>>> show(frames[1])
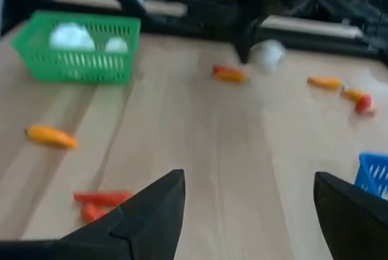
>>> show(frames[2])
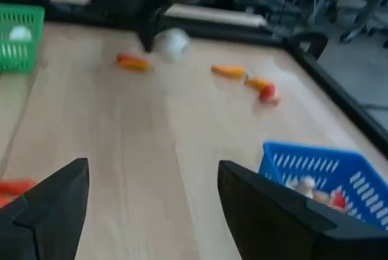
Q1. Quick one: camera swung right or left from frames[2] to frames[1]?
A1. left

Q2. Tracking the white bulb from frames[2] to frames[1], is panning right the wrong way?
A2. no

